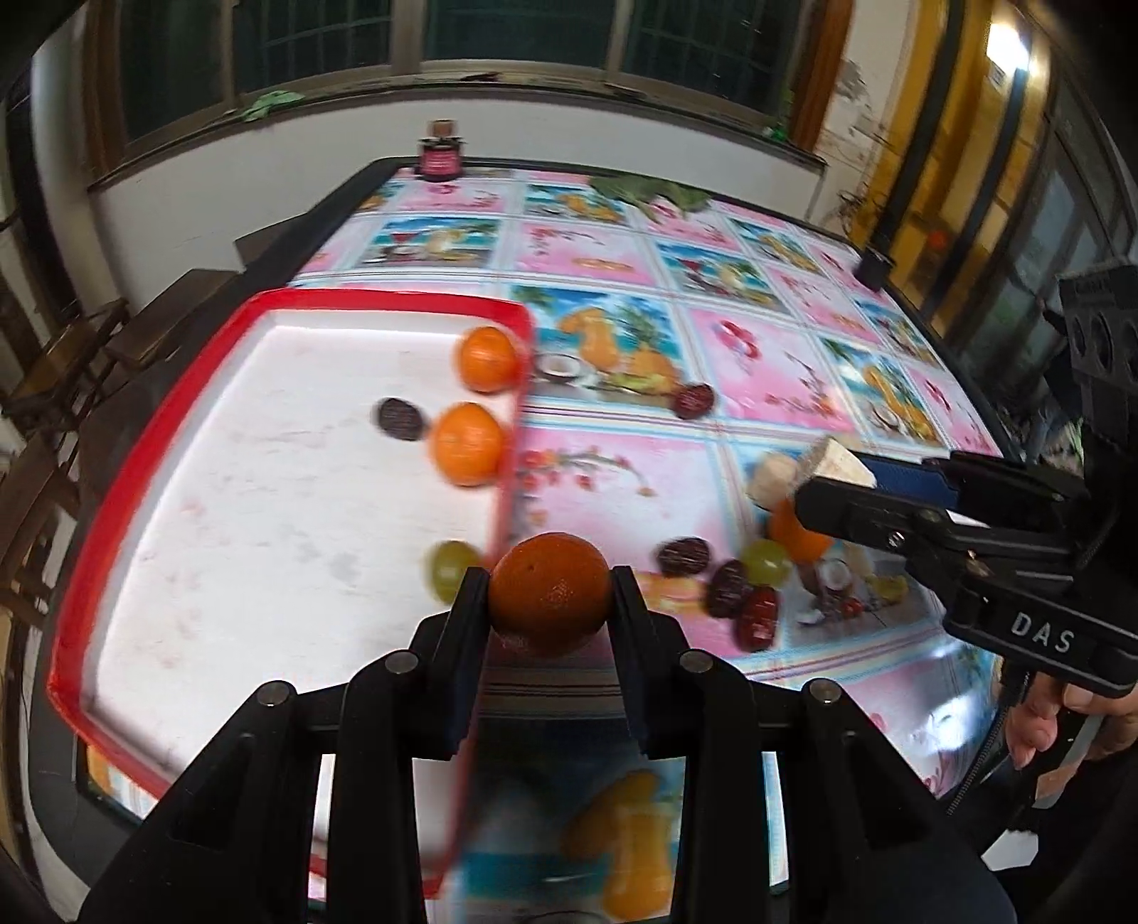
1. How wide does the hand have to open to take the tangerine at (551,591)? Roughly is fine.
3 cm.
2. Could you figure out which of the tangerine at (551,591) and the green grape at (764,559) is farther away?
The green grape.
